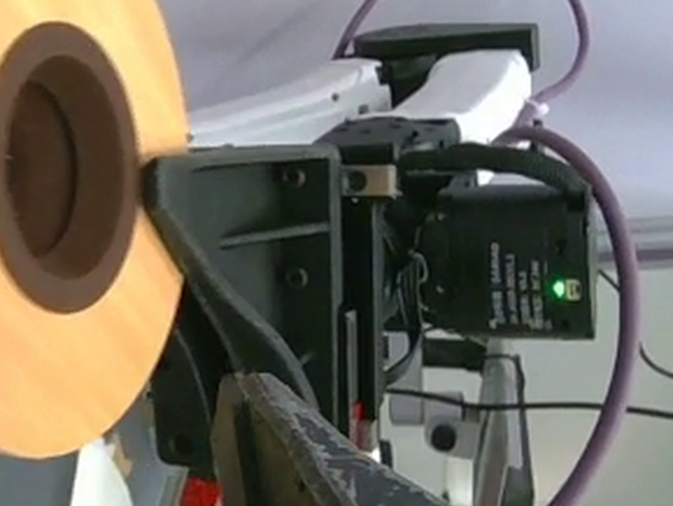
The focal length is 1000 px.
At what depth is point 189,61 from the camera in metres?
0.857

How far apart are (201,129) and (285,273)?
1.145ft

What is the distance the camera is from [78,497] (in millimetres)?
810

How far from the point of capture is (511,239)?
368 millimetres

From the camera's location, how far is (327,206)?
29.9 centimetres

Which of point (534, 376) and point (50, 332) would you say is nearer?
point (50, 332)

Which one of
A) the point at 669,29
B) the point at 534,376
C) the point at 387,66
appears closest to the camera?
the point at 387,66

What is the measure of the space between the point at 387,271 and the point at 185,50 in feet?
1.742

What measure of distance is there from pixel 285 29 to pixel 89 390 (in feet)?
2.151

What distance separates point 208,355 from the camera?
29.2 centimetres

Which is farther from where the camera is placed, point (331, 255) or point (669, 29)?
point (669, 29)

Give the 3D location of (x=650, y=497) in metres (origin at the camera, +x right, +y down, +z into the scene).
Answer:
(0.968, 0.776, 3.499)

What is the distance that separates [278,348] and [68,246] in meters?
0.085

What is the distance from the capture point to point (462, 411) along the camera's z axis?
958mm

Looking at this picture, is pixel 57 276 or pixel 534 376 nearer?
pixel 57 276

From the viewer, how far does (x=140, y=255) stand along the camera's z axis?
0.771ft

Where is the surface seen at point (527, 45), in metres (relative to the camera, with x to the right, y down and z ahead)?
(0.114, -0.129, 0.657)

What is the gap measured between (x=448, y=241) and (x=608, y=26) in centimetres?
49.5

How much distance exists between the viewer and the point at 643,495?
3.497m

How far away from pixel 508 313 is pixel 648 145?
0.535m

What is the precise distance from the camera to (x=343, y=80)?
0.656 metres

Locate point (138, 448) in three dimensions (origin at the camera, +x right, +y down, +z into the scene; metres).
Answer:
(-0.196, 0.193, 0.976)

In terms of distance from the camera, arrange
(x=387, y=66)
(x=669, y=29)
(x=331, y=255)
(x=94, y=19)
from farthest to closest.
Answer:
(x=669, y=29), (x=387, y=66), (x=331, y=255), (x=94, y=19)
